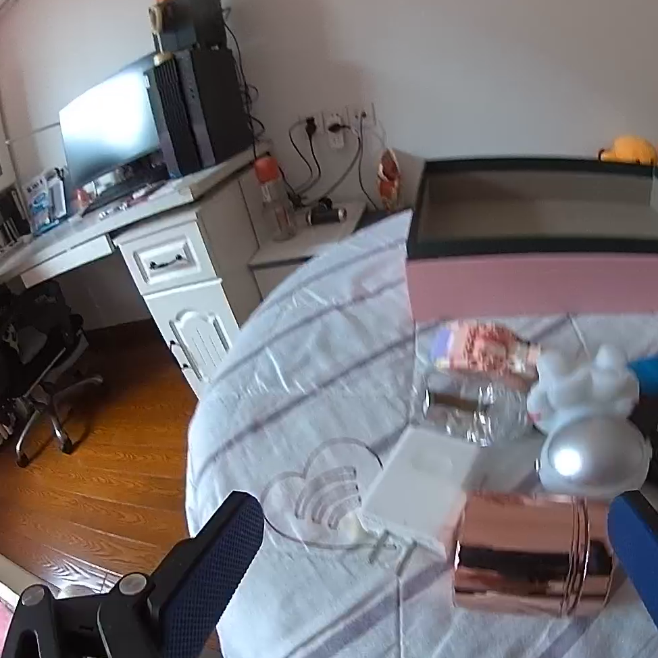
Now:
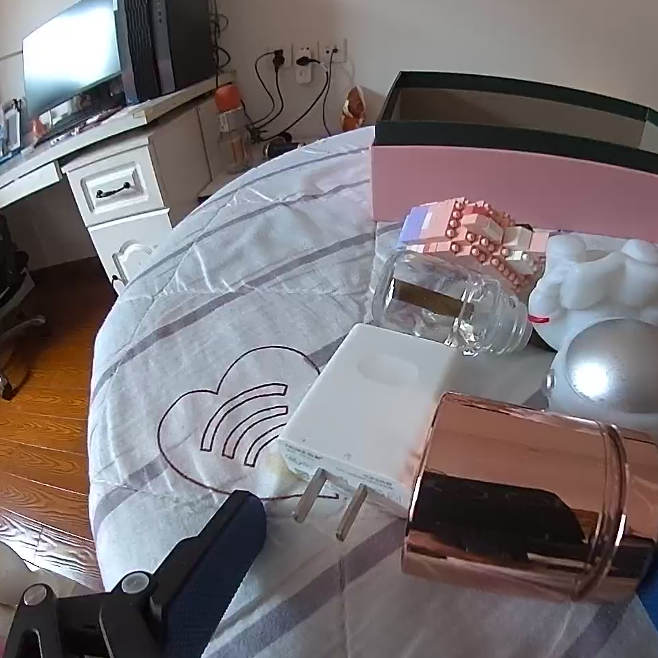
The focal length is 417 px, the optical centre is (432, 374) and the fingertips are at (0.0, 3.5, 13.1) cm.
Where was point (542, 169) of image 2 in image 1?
[550, 269]
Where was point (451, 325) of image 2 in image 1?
[472, 419]
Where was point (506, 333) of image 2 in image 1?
[513, 422]
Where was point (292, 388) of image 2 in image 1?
[360, 472]
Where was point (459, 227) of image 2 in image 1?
[473, 349]
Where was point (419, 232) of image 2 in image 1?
[445, 351]
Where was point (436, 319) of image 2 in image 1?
[462, 415]
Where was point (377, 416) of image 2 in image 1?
[421, 495]
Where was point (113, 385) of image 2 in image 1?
[218, 469]
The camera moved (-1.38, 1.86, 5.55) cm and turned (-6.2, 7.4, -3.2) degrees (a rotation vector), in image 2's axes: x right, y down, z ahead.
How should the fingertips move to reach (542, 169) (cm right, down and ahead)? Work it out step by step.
In image 1: (550, 269)
Lens distortion: too large to triangulate
Depth ≈ 20.4 cm
Right of the camera ≈ 6.1 cm
Down from the camera ≈ -11.3 cm
From the fingertips = (right, down, depth) - fingertips = (6.1, -11.3, 20.4) - (0.0, 3.5, 13.1) = (6.1, -14.8, 7.3) cm
Between the fingers? no
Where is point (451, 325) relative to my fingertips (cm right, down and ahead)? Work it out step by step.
In image 1: (472, 419)
Lens distortion: small
With the camera's turn undone = (472, 419) rotated by (6.2, -7.4, 3.2) degrees = (417, 374)
Shift in y = 374 - 325 = 49 px
Pixels from centre = 374 - 374 = 0 px
Depth = (focal length · move down - pixels from centre · move ahead) / shift = (417 · 1.86 - 0 · 5.55) / 49 = (775.62 - 0) / 49 = 775.62 / 49 = 15.8 cm
Right of the camera = (x - centre x) · depth / focal length = (451 - 432) · 15.8 / 417 = 0.7 cm
Down from the camera = (y - centre y) · depth / focal length = (325 - 374) · 15.8 / 417 = -1.9 cm
From the fingertips = (right, down, depth) - fingertips = (0.7, -1.9, 15.8) - (0.0, 3.5, 13.1) = (0.7, -5.4, 2.7) cm
Between the fingers? no
